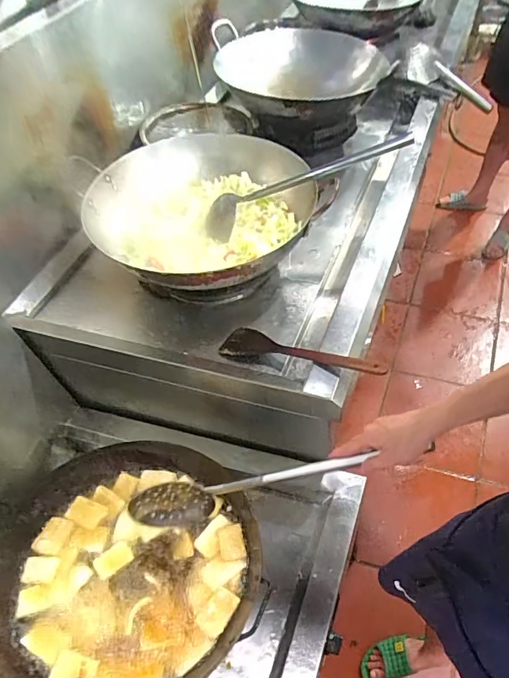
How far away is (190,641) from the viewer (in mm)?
688

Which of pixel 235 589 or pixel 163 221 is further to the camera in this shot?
pixel 163 221

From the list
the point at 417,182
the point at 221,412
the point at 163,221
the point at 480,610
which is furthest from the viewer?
the point at 417,182

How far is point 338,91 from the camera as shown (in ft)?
4.714

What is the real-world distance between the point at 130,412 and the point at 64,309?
0.922ft

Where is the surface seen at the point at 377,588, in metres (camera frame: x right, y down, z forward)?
(0.384, 0.788, 1.218)

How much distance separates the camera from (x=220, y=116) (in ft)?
4.707

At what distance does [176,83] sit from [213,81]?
155 mm

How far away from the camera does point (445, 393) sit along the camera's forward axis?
5.680 ft

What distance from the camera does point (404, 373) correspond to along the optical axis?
177.6 cm

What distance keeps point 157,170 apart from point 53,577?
3.051 ft

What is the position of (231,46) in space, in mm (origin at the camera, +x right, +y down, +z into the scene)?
(-43, -836, 1536)

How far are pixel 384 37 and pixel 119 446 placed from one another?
1.836m

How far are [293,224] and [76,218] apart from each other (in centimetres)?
44.9

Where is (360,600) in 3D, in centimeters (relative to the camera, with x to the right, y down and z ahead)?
(32.8, 81.7, 120.9)

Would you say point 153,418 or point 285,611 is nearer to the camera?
point 285,611

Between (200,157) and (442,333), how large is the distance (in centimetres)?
128.7

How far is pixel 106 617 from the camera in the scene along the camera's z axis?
737 mm

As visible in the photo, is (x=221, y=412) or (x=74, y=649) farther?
(x=221, y=412)

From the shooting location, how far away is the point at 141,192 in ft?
3.818

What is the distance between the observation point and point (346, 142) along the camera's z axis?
60.98 inches

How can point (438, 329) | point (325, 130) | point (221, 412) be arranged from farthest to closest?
1. point (438, 329)
2. point (325, 130)
3. point (221, 412)

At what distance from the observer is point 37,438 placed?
44.24 inches
